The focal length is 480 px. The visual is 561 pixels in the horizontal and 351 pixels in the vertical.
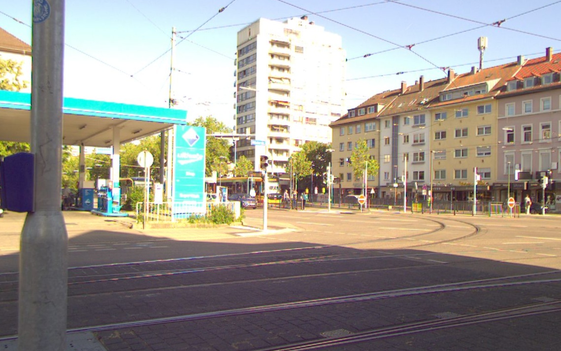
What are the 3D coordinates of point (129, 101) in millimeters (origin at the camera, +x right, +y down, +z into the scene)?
(-7138, -3334, 22546)

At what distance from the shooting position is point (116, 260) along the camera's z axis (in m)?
9.04

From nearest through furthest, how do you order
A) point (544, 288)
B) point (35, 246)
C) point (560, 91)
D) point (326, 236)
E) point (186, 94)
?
point (544, 288), point (35, 246), point (326, 236), point (186, 94), point (560, 91)

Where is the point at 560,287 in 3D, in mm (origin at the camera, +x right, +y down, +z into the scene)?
(4156, 1612, 7418)

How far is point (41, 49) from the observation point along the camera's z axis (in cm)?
157

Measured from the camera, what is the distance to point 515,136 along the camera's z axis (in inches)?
2475

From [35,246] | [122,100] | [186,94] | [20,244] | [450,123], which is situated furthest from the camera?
[450,123]

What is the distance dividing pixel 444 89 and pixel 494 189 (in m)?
16.3

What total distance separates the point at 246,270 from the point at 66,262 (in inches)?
132

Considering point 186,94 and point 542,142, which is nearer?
point 186,94

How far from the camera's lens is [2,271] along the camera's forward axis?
751cm

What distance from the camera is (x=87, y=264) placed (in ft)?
27.6

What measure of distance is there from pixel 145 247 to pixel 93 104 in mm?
12506

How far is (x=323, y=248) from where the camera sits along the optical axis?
1148 cm

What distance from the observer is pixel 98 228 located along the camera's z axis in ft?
52.6

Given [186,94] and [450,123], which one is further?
[450,123]

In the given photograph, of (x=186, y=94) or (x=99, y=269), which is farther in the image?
(x=186, y=94)

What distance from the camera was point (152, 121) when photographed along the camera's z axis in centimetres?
2490

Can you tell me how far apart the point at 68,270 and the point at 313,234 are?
9.08 m

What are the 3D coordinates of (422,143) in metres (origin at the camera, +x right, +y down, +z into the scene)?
(21.42, -4.58, 74.85)

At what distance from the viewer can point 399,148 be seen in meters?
78.7

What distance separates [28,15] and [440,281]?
7363mm

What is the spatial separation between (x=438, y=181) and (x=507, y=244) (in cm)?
6109
